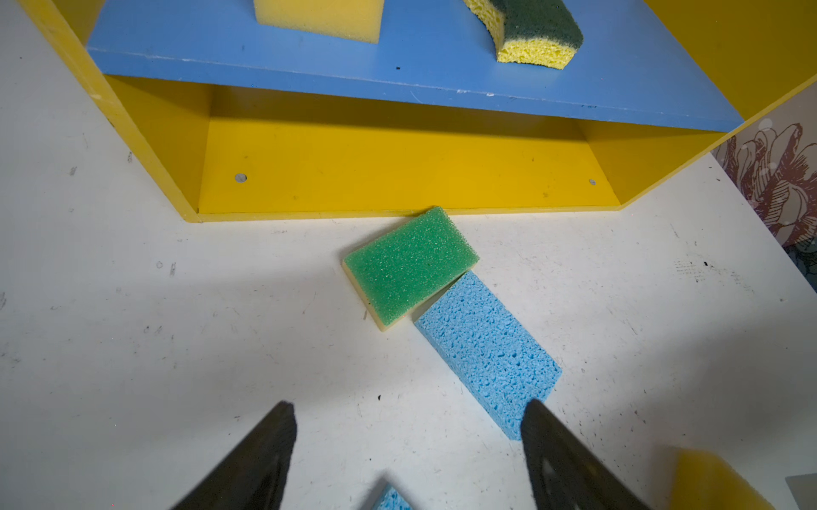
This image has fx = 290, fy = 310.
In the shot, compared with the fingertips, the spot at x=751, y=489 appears lower.
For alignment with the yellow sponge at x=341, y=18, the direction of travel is left.
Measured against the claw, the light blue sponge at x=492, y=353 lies right.
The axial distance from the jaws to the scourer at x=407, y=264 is 0.167 metres.
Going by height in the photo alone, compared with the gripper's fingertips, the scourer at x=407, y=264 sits higher.
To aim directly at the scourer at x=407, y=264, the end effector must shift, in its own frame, down.
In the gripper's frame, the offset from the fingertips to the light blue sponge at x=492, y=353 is 0.077 metres right, 0.102 metres down and 0.125 metres forward.
